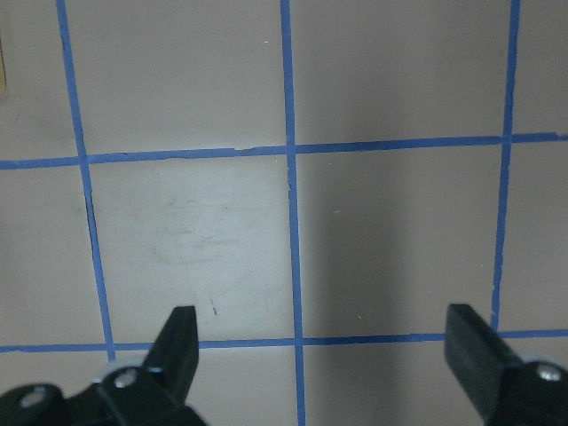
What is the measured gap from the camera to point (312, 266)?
0.494m

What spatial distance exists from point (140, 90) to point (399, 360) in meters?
0.444

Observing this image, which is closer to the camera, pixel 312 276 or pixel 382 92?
pixel 382 92

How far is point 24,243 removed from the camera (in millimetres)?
496

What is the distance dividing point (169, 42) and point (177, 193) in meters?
0.165

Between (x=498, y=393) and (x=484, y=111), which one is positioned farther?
(x=484, y=111)

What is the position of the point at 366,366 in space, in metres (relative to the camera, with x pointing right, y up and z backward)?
(0.095, -0.194, -0.521)

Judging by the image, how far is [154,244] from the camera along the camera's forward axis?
0.493 m

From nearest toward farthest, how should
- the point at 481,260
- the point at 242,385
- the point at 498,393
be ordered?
the point at 498,393
the point at 481,260
the point at 242,385

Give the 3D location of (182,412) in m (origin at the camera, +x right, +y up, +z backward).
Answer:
(-0.021, -0.039, -0.080)

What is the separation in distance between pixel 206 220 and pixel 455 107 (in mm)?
307

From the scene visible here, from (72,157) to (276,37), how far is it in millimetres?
266

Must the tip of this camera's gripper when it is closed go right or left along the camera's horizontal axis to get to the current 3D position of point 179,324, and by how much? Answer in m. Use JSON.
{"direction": "left", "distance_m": 0.046}

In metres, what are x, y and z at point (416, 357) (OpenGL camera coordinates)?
(0.156, -0.181, -0.517)

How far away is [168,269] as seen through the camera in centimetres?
49.9

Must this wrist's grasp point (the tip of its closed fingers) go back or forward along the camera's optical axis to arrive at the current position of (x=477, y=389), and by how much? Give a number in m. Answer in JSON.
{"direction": "back", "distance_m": 0.040}

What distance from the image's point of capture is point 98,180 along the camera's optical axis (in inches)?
18.82

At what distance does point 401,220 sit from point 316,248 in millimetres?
104

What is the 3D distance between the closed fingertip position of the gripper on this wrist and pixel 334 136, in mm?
328

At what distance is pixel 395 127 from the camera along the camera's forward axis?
458 millimetres

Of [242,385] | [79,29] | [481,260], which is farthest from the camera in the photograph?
[242,385]

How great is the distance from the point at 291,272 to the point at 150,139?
0.730 feet

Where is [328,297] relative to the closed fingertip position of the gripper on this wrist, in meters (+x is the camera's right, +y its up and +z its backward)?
(0.034, -0.066, -0.343)

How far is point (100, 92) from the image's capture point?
45.7 centimetres

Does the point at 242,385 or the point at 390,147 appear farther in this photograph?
the point at 242,385

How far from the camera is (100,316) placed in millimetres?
514

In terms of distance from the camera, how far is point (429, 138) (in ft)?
1.510
